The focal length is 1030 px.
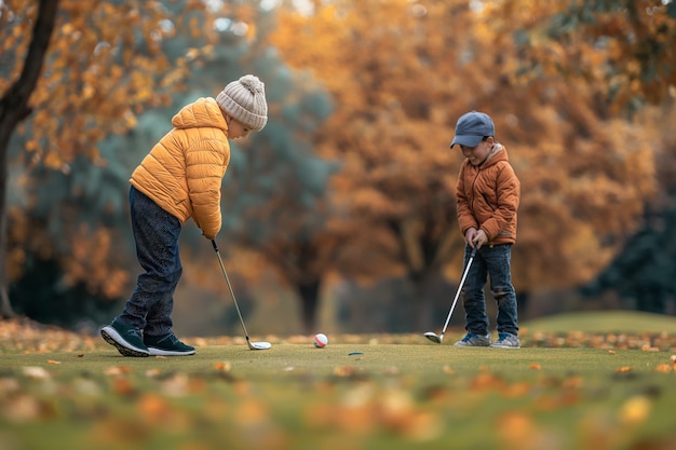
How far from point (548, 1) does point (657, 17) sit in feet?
8.90

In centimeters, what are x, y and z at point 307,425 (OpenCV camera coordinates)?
(-10, 67, 344)

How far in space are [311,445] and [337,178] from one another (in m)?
25.1

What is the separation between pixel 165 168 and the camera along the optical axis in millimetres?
7449

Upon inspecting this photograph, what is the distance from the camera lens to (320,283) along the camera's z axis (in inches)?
1225

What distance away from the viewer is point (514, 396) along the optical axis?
14.3 feet

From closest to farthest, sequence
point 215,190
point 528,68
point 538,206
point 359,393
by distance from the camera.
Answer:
point 359,393, point 215,190, point 528,68, point 538,206

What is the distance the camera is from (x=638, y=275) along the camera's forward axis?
108 ft

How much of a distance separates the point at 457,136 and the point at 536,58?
707 centimetres

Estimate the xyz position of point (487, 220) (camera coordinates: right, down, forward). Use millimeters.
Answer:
(1210, -35, 8359)

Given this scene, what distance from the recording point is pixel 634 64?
14.8m

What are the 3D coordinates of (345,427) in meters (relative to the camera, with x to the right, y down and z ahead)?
(0.02, 0.66, 3.35)

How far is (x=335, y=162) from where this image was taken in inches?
1097

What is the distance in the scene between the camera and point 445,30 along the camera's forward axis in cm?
2802

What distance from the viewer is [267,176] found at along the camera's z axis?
27.7 m

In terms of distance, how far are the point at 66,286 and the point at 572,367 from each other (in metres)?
23.6

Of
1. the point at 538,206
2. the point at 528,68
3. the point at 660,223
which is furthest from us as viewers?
the point at 660,223

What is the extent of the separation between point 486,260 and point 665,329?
24.8 ft

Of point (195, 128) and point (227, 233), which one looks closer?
point (195, 128)

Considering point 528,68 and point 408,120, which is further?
point 408,120

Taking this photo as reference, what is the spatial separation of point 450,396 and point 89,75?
12.6m

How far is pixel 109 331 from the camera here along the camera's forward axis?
7262mm

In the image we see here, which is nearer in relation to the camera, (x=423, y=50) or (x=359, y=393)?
(x=359, y=393)
